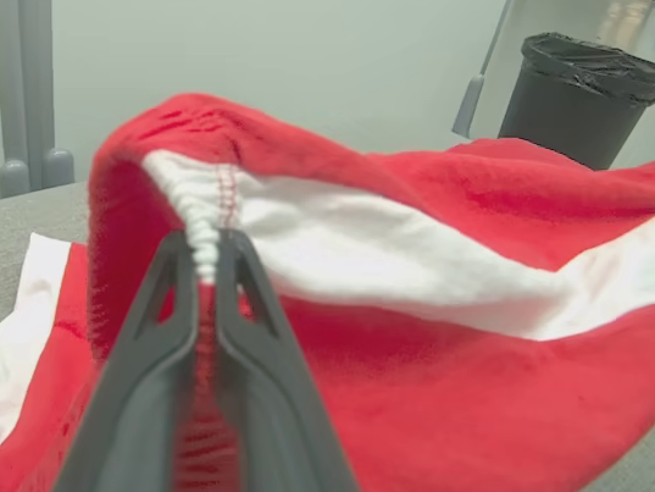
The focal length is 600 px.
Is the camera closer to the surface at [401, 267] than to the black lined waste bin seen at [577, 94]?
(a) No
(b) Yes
b
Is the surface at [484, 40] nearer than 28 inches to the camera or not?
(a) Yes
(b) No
b
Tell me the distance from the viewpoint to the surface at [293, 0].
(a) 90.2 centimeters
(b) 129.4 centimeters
a
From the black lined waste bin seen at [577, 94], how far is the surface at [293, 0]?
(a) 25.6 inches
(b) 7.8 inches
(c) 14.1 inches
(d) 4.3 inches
a
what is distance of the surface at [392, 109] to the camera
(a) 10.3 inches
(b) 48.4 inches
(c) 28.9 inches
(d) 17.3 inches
b
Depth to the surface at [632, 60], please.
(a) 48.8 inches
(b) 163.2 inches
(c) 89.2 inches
a
